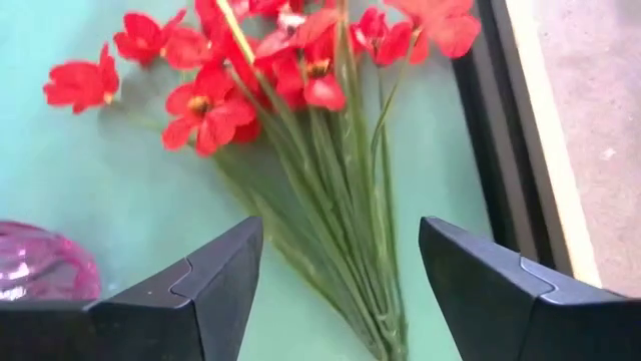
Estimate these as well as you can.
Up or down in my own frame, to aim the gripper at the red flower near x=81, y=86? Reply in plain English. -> To aim directly at the red flower near x=81, y=86, the end effector must shift, in its own frame, up.
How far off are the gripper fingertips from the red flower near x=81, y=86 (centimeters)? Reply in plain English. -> The red flower near x=81, y=86 sits 12.1 centimeters from the gripper's fingertips.
